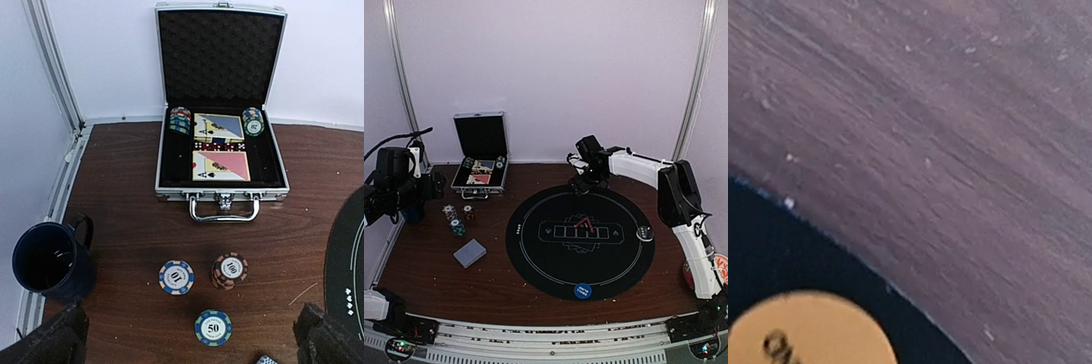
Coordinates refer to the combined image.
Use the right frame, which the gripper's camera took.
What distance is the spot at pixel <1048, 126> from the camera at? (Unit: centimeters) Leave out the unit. 17.6
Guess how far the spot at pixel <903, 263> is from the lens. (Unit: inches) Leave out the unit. 5.7
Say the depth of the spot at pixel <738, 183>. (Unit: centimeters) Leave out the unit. 12.7
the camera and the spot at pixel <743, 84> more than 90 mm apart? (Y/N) Y.
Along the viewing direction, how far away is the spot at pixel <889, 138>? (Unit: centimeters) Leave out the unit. 14.9
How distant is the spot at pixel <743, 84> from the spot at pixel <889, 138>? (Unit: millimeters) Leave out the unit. 42
